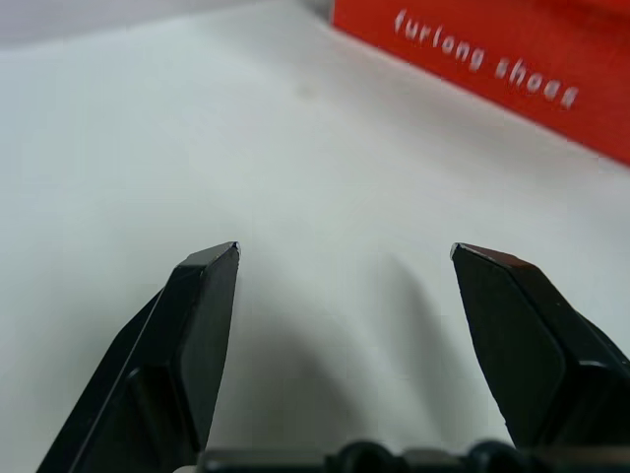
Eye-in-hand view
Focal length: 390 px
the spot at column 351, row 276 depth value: 4.9 inches
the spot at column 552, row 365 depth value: 2.5 inches
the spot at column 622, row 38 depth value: 6.0 inches
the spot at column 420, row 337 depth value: 4.5 inches
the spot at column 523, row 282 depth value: 2.9 inches
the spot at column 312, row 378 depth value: 4.2 inches
